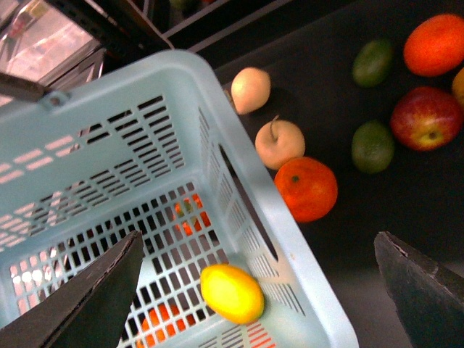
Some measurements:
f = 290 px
How long would the lemon located at (x=230, y=291) be if I held it up to a ruler (inches)?
About 3.4 inches
Give me the width of the lemon located at (x=230, y=291), please. (Unit: inches)
About 2.2 inches
For this image, determine the depth of the lemon located at (x=230, y=291). (Unit: inches)
About 12.8 inches
